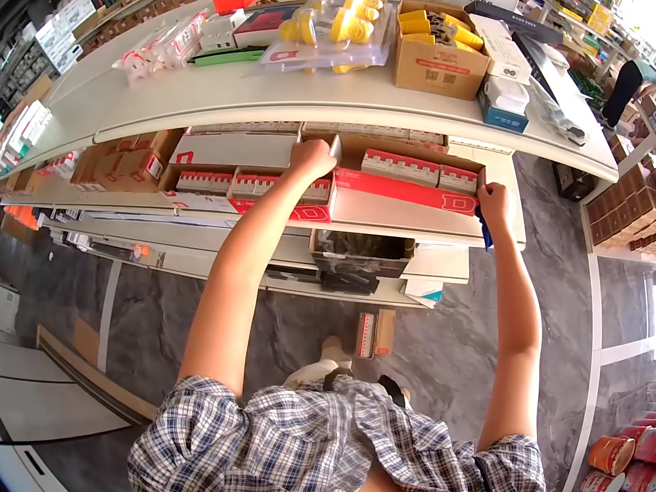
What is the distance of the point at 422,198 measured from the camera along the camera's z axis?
1.790ft

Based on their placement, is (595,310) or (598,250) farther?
(598,250)

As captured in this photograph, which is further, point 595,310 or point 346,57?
point 595,310

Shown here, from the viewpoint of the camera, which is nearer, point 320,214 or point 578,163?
point 578,163

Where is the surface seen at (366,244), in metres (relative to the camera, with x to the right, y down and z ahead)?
(0.118, -0.006, 0.839)

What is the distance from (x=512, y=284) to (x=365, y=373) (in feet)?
3.564

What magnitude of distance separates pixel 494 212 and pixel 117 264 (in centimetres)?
234.1

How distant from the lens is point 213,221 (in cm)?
106.5

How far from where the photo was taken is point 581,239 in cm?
150.6

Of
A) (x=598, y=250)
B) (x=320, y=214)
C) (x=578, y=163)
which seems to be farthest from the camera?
(x=598, y=250)

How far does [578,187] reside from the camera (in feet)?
4.819

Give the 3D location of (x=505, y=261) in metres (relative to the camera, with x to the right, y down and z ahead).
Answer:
(0.293, 0.027, 0.387)

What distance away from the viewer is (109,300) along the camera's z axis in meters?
1.588

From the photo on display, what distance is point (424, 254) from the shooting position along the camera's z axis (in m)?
0.913

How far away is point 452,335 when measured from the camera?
1403 mm

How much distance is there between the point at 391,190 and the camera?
0.556 metres

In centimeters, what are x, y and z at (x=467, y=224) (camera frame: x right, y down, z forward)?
(32.0, -4.9, 57.7)

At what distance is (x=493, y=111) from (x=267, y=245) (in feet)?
1.141

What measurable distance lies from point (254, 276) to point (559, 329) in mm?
1934

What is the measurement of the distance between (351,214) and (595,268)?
2217mm

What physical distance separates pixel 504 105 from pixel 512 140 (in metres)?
0.052

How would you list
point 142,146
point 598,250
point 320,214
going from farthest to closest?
point 598,250, point 142,146, point 320,214

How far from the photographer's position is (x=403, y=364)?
136.0cm
